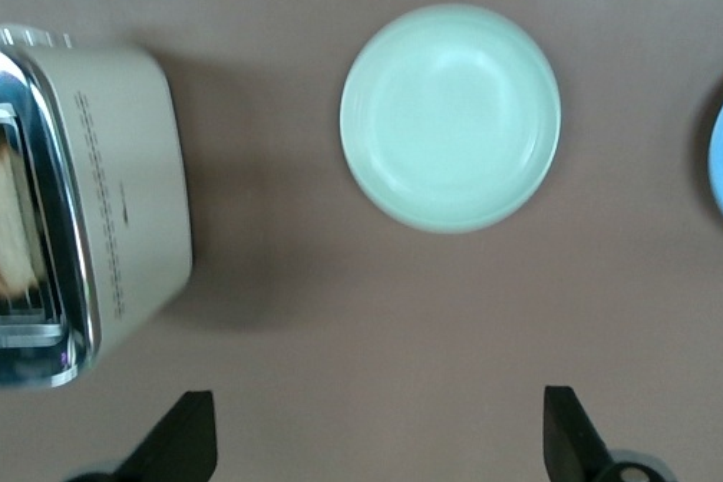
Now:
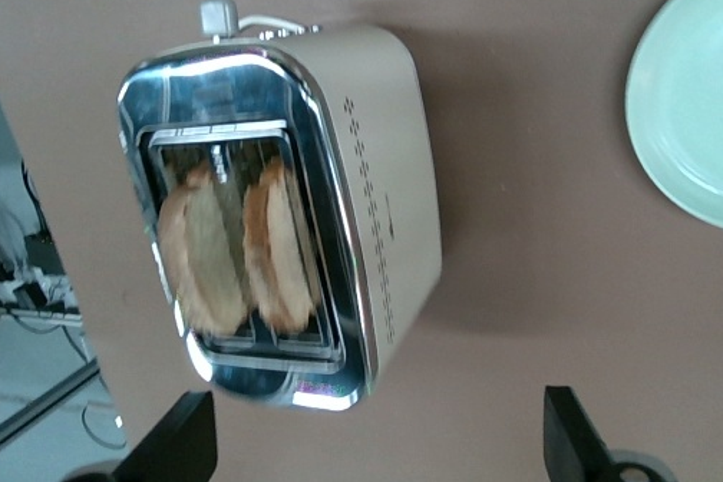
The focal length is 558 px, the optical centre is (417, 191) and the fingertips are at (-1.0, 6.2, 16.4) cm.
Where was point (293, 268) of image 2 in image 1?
[13, 240]
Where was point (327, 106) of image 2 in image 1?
[55, 96]
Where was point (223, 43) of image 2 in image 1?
out of view
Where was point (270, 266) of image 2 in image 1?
out of view
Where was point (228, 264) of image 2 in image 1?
out of view
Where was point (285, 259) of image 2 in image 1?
[5, 229]
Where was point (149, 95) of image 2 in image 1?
out of view
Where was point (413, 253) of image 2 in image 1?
[153, 244]
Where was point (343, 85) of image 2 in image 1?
[78, 83]
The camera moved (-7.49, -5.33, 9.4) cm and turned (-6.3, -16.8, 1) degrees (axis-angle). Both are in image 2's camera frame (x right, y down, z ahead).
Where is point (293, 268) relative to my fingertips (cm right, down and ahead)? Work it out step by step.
Same point in image 1: (13, 240)
Lens distortion: small
Corrected for the turn = (13, 240) rotated by (6.3, 16.8, -1) degrees = (225, 180)
Parallax in y = 180 - 268 = -88 px
Pixels from centre = 180 - 191 = -11 px
Depth = (focal length · move down - pixels from centre · move ahead) / parallax = (558 · (-5.33) - (-11) · 9.4) / (-88) = (-2974.14 - (-103.4)) / (-88) = -2870.74 / (-88) = 32.6 cm
Right of the camera = (x - centre x) · depth / focal length = (293 - 417) · 32.6 / 558 = -7.2 cm
Down from the camera = (y - centre y) · depth / focal length = (268 - 191) · 32.6 / 558 = 4.5 cm
Offset = (right, down, depth) - fingertips = (-7.2, 4.5, 32.6) - (-1.0, 6.2, 16.4) = (-6.2, -1.7, 16.2) cm
If I closed now, would that point be between the fingertips? no
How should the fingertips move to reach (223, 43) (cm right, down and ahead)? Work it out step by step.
Same point in image 1: out of view, so can't triangulate
Depth by eye ≈ 31.7 cm
Right of the camera = (x - centre x) · depth / focal length = (223 - 417) · 31.7 / 558 = -11.0 cm
Down from the camera = (y - centre y) · depth / focal length = (43 - 191) · 31.7 / 558 = -8.4 cm
Offset = (right, down, depth) - fingertips = (-11.0, -8.4, 31.7) - (-1.0, 6.2, 16.4) = (-10.0, -14.6, 15.3) cm
If I closed now, would that point be between the fingertips? no
